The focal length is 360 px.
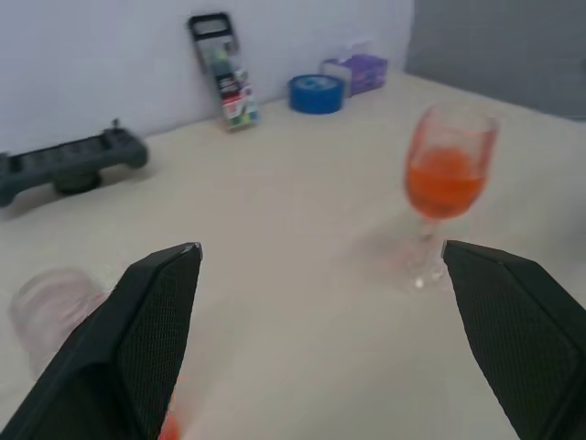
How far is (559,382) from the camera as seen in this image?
6.1 centimetres

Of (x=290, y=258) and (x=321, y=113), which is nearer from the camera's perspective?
(x=290, y=258)

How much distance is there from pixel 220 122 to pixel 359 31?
41.2 cm

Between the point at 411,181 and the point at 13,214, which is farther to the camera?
the point at 13,214

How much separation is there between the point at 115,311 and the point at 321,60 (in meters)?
0.838

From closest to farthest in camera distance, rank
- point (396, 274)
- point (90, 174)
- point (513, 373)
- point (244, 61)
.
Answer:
point (513, 373) < point (396, 274) < point (90, 174) < point (244, 61)

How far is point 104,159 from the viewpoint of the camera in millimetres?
481

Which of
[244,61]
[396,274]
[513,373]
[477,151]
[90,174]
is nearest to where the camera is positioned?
[513,373]

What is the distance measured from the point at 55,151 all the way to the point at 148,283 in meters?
0.527

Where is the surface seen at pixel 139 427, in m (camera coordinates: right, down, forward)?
(-0.028, 0.038, 0.065)

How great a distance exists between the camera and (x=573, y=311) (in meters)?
0.065

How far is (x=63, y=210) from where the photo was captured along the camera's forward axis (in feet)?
1.561

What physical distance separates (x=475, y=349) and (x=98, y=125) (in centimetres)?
64.7

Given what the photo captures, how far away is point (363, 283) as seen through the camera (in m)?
0.372

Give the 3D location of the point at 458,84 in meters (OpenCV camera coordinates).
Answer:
(0.401, -0.334, 0.875)

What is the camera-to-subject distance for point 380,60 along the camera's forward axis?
800 mm

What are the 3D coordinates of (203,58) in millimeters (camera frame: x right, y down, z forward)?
(-151, -276, 606)

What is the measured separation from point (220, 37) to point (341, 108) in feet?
0.885

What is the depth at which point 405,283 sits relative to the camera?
1.217ft

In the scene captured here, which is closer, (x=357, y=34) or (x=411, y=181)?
(x=411, y=181)

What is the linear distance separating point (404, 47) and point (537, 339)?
40.64 inches

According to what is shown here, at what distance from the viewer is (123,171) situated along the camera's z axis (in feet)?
1.806

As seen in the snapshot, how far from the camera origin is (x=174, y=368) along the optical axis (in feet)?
0.265
